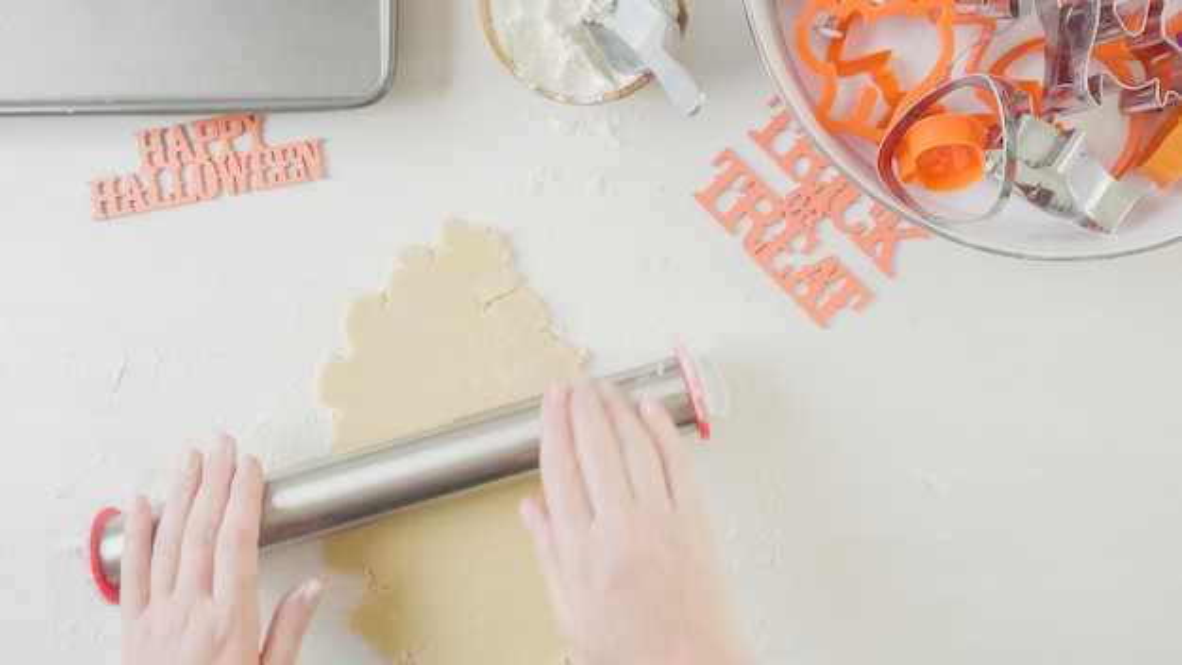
the happy halloween text depth value:
117.9 centimeters.
the orange plastic cookie cutter @ [943, 152] distance from lens:
112.5 centimeters.
the stainless steel rolling pin @ [414, 467] depth value:
111.7 centimeters.
the pink rolling pin handle @ [97, 554] z-depth:
112.6 centimeters.
the spot at [744, 68] depth:
119.0 centimeters.
the spot at [121, 172] depth:
117.9 centimeters.
viewer distance to the spot at [858, 87]:
116.1 centimeters.
